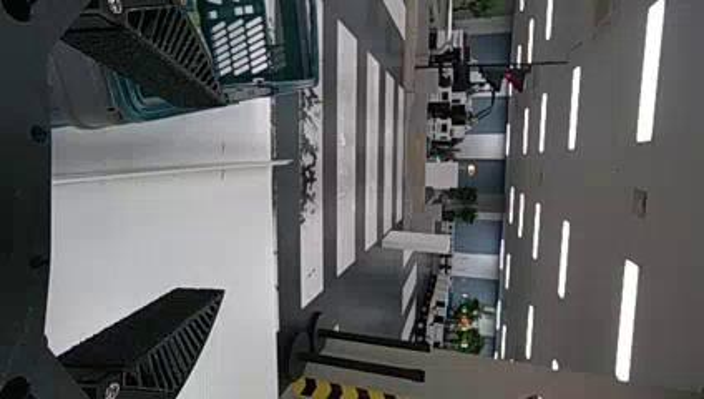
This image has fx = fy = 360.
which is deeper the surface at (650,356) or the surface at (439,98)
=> the surface at (439,98)
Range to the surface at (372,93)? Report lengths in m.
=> 4.24 metres
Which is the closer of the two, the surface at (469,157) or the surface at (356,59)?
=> the surface at (356,59)
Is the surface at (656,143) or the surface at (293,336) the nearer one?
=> the surface at (293,336)
